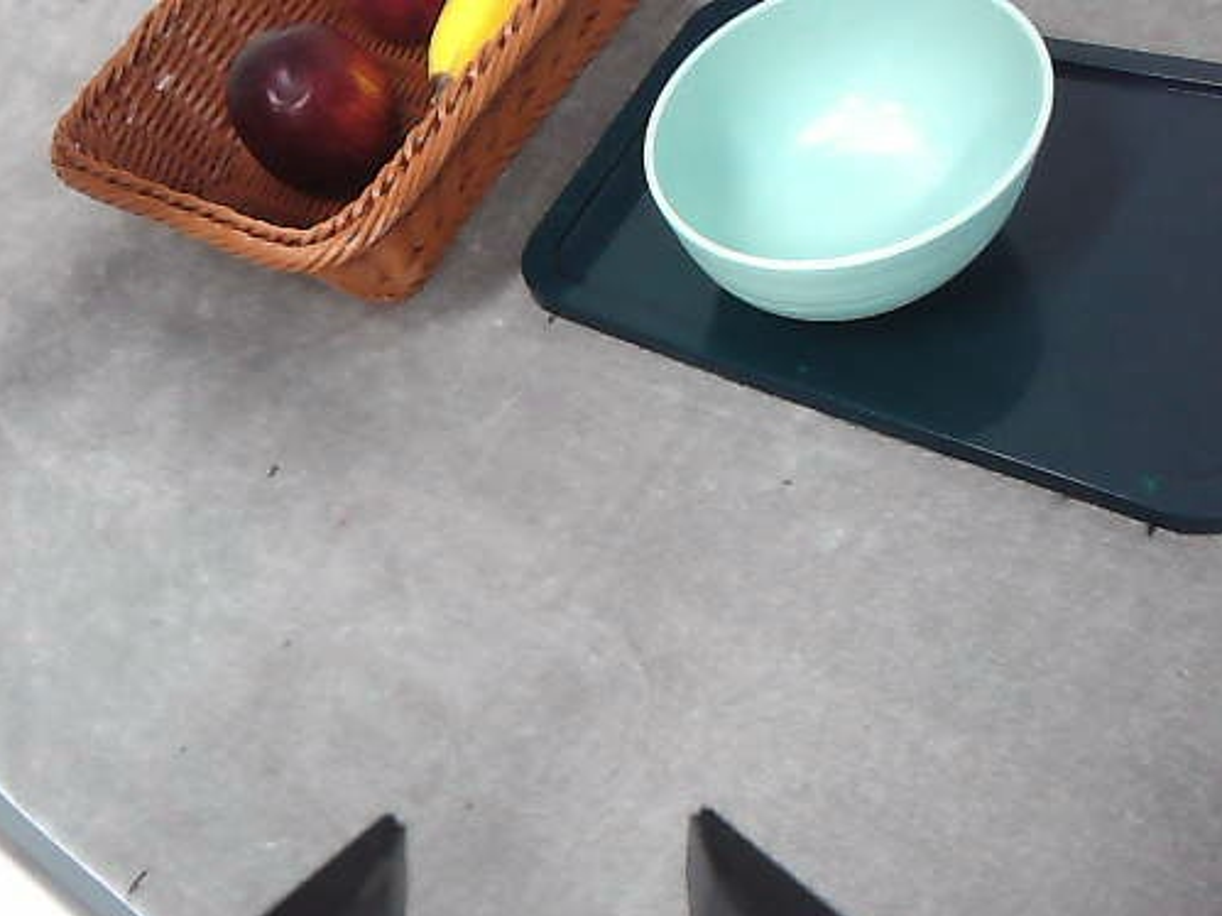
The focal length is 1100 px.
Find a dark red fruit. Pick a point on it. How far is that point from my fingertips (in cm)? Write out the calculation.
Where the fingertips would meet: at (549, 850), depth ≈ 12.3 cm
Dark red fruit: at (312, 104), depth ≈ 42.4 cm
Ahead = object depth − fingertip depth = 42.4 − 12.3 = 30.1 cm
Right of the fingertips ≈ -8.8 cm
Down from the fingertips ≈ -21.4 cm
Straight-line distance = √(ahead² + right² + down²) = √(30.1² + (-8.8)² + (-21.4)²) = 38.0 cm
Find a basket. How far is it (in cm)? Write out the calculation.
Location: (148, 145)
Edge pixels: (52, 150), (515, 150)
Size in the image = 515 − 52 = 463 px
Actual size ≈ 19.3 cm
Depth = focal length × actual size ÷ size in the image = 1100 × 19.3 ÷ 463 = 45.9 cm
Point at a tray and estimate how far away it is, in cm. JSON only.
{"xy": [1113, 361], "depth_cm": 33.1}
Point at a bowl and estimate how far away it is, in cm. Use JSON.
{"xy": [846, 145], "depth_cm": 38.8}
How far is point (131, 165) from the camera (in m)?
0.485
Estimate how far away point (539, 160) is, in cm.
45.5
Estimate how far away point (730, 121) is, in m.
0.380
